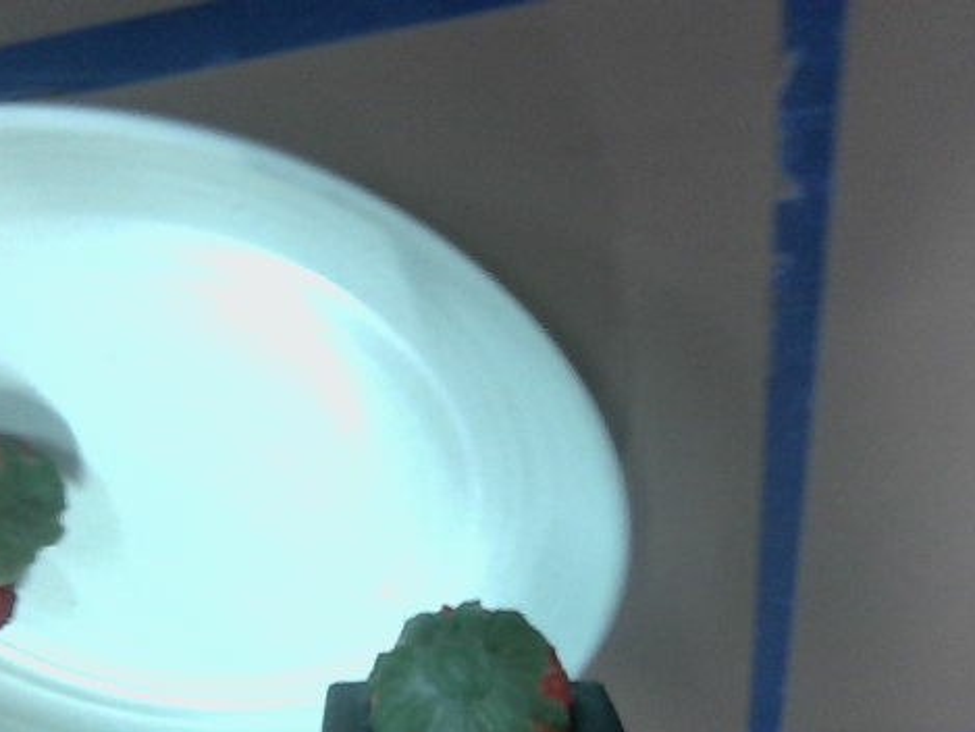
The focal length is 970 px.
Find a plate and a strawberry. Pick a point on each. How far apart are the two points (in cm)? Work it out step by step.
Plate: at (321, 437), depth ≈ 20.3 cm
Strawberry: at (472, 687), depth ≈ 13.1 cm
Offset in the image plane ≈ 4.6 cm
Depth offset = 20.3 - 13.1 = 7.2 cm
Straight-line distance = √(offset in the image plane² + depth offset²) = √(4.6² + 7.2²) = 8.5 cm
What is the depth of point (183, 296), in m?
0.18
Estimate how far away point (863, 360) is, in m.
0.19
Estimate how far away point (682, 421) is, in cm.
20.5
